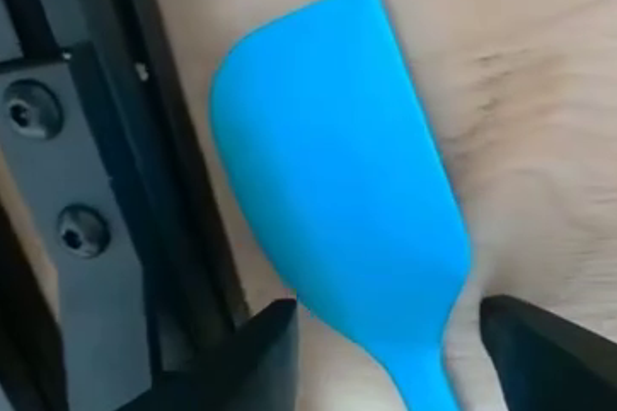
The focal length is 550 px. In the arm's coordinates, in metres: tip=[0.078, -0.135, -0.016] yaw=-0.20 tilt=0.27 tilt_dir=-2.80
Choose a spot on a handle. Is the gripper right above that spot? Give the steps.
Handle: pixel (415, 367)
Spot straight below the gripper: (394, 310)
Gap right in the image ≈ 0.005 m
Gap up in the image ≈ -0.015 m
Image right, in the arm's axes = (cos(yaw), sin(yaw)) = (cos(-0.20), sin(-0.20)) = (0.980, -0.199)
Image up, in the arm's axes = (-sin(yaw), cos(yaw)) = (0.199, 0.980)
Move = gap right · image right + gap up · image up = 0.005 · (0.980, -0.199) + (-0.015) · (0.199, 0.980) = (0.002, -0.016) m
New position = tip + move = (0.078, -0.135) + (0.002, -0.016) = (0.080, -0.151) m
Length of the move = √(0.002² + (-0.016)²) = 0.016 m
Lined up (within 0.02 m)? 0.016 < 0.02, so yes
